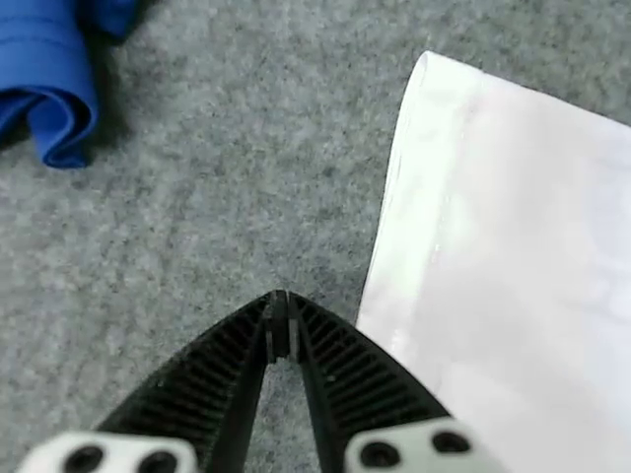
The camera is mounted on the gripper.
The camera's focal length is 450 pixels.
<question>Can you tell if the surface at 172,422 is closer to the camera than the blue shirt near 44,80? Answer yes or no.</question>
<answer>Yes</answer>
<question>depth from camera for the surface at 324,356
Measure in inches. Leave out the unit.</question>
<answer>4.0</answer>
<question>How far is the surface at 175,298 from me, looking through this camera? Measure in inches. Leave out the unit.</question>
<answer>6.5</answer>
<question>The surface at 491,362 is how far from the camera? Measure in inches. Leave out the unit.</question>
<answer>6.4</answer>
<question>State how much farther from the camera the surface at 47,305 is than the surface at 448,430. Measure in inches. Leave out the unit.</question>
<answer>3.3</answer>
<question>Could you tell me how far apart the surface at 47,305 and the blue shirt near 44,80 really are? Measure in inches. Leave out the unit.</question>
<answer>3.1</answer>
<question>What distance separates the surface at 483,178 from the camera? Measure in inches. Leave out the unit.</question>
<answer>6.5</answer>
<question>What's the distance between the surface at 483,178 and the surface at 175,298? Measure in inches. Leave out the unit.</question>
<answer>4.8</answer>
